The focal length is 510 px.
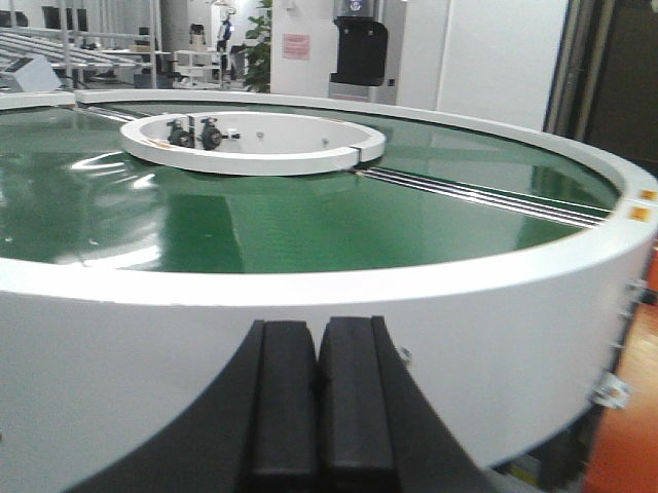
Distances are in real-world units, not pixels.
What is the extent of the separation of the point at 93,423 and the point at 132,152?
68.4 cm

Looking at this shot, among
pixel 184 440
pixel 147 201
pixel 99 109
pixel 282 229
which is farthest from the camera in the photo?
pixel 99 109

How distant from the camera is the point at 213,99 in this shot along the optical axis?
73.99 inches

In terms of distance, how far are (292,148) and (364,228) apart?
797mm

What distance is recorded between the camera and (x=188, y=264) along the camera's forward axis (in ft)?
1.87

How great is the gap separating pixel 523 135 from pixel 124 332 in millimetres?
1366

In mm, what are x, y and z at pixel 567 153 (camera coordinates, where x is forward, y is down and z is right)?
(1314, -180, 641)

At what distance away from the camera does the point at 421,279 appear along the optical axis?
1.503ft

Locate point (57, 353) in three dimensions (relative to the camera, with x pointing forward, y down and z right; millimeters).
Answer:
(402, 104, -207)

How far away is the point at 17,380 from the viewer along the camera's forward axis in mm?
407

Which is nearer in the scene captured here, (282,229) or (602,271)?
(602,271)

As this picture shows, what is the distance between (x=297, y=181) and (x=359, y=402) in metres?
0.85

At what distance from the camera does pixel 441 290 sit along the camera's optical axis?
0.45 m

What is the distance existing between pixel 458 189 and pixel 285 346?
0.89 metres

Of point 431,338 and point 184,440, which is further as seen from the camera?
point 431,338

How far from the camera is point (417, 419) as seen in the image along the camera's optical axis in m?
0.09

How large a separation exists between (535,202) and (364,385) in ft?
2.91

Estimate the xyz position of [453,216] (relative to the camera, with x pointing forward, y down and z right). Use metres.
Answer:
(0.797, -0.011, 0.213)

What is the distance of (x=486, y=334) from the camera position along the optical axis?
46.9 cm

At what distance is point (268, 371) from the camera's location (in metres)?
0.10

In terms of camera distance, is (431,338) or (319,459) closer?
(319,459)

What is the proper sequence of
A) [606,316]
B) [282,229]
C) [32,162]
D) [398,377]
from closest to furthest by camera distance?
1. [398,377]
2. [606,316]
3. [282,229]
4. [32,162]

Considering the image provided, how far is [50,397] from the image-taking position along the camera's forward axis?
412 mm
